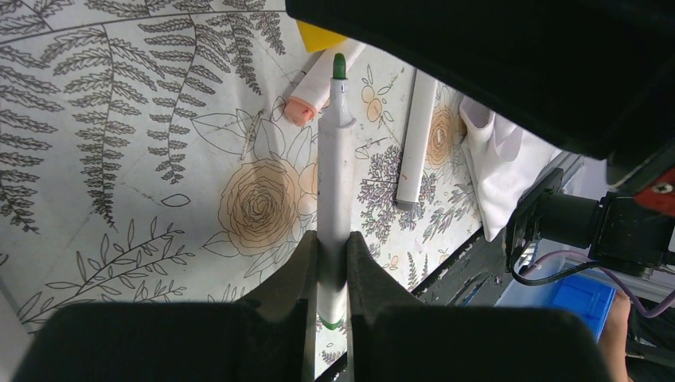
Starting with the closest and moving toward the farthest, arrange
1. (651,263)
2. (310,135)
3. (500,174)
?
(310,135) → (500,174) → (651,263)

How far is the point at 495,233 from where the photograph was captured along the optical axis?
0.331 metres

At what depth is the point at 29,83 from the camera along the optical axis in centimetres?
8.4

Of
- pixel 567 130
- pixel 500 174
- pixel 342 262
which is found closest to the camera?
pixel 567 130

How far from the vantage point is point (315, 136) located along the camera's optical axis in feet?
0.511

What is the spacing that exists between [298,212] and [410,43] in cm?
9.6

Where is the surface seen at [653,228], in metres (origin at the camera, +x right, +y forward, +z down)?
(0.315, 0.340, 0.034)

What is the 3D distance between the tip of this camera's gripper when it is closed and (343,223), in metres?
0.030

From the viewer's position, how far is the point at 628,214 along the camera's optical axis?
360 millimetres

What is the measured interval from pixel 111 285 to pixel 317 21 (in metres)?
0.101

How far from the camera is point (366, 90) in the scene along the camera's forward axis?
0.570 ft

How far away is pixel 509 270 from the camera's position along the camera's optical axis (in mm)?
413

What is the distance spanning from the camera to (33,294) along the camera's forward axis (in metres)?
0.093

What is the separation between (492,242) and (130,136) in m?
0.352

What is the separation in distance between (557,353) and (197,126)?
116mm

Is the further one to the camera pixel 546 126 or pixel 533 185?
pixel 533 185

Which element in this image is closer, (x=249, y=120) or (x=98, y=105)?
(x=98, y=105)

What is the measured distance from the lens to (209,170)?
0.123 m

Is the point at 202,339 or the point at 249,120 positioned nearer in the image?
the point at 202,339

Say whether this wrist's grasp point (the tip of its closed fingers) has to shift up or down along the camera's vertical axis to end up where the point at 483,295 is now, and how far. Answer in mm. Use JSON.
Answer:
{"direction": "down", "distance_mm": 92}

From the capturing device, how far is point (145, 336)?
0.032m

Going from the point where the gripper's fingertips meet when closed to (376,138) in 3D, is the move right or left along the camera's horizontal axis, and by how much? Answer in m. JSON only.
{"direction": "right", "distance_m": 0.023}

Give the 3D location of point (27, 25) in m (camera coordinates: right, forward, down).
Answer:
(-0.075, 0.082, -0.041)

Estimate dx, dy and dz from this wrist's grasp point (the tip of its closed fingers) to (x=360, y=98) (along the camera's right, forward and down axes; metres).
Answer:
(0.013, 0.023, -0.068)

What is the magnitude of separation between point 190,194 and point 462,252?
10.24 inches

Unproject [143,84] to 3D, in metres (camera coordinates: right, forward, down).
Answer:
(-0.059, 0.102, -0.033)

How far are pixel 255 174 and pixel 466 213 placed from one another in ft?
0.720
